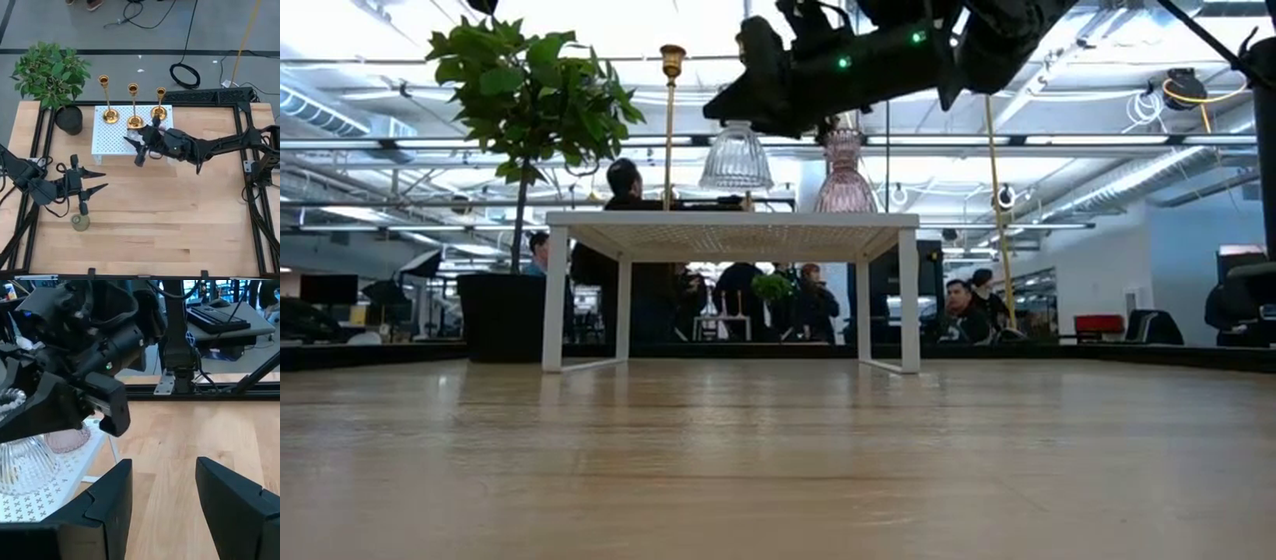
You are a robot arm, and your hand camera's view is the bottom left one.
how far till the fingertips are even with the pink holder at column 68, row 439
Answer: about 213 mm
What's the horizontal offset of the pink holder at column 68, row 439 from the tool tip in this view?
Answer: 105 mm left
